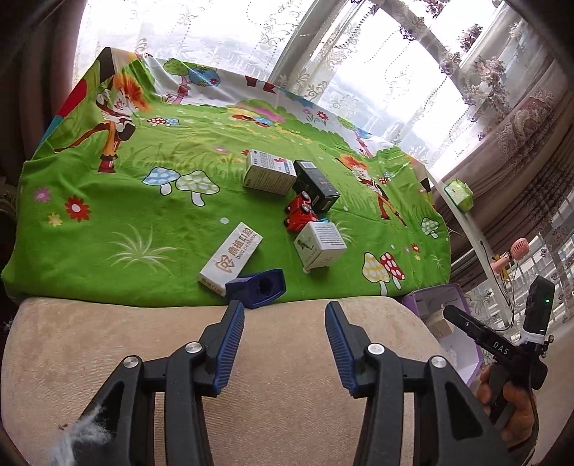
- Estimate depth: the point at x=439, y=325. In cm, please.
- about 38.0 cm
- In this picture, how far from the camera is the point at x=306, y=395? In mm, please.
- about 104 mm
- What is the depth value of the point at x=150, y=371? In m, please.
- about 0.066 m
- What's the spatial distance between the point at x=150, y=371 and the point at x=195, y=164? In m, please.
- about 0.282 m
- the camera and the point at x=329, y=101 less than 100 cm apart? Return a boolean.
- true
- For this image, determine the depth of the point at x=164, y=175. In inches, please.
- about 9.7 in
